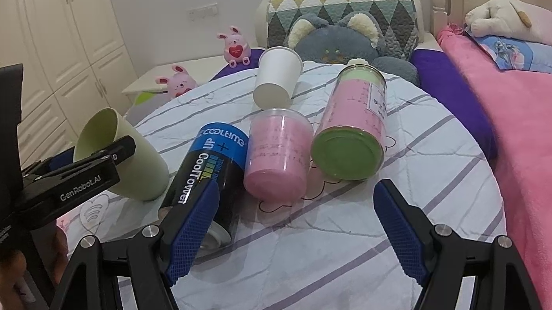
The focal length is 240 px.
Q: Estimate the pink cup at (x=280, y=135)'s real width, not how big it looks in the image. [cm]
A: 5.6
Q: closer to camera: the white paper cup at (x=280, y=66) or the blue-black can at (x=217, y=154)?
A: blue-black can
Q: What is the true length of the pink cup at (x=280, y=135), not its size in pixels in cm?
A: 8.6
